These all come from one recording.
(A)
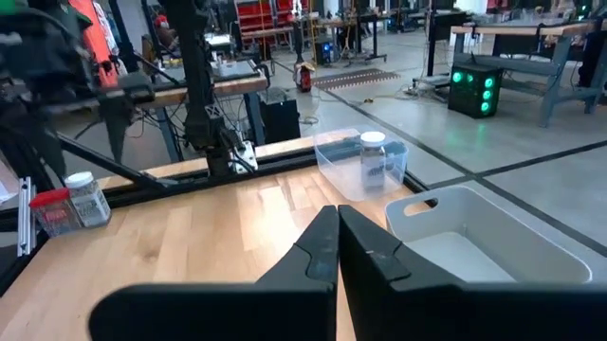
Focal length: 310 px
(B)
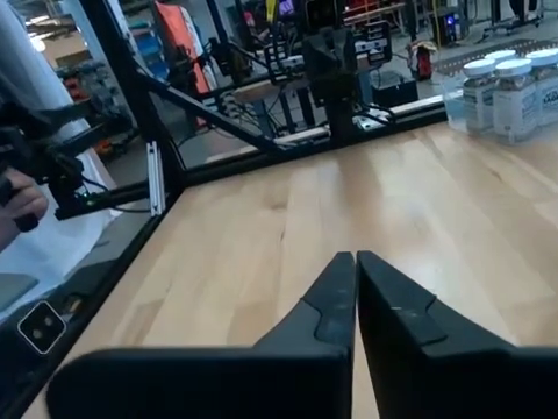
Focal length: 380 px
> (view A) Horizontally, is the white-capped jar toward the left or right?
Left.
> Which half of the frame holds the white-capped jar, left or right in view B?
Right.
